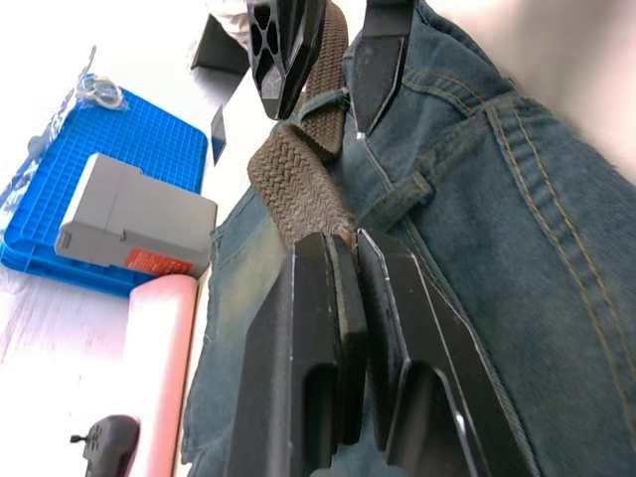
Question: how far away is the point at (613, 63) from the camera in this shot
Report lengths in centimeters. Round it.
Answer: Approximately 15 centimeters.

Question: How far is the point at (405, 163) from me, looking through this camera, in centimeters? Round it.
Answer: 21 centimeters.

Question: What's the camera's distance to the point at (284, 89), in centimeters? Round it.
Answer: 15 centimeters or so.

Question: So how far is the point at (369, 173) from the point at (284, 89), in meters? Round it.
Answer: Roughly 0.09 meters.

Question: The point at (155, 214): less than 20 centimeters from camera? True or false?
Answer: false

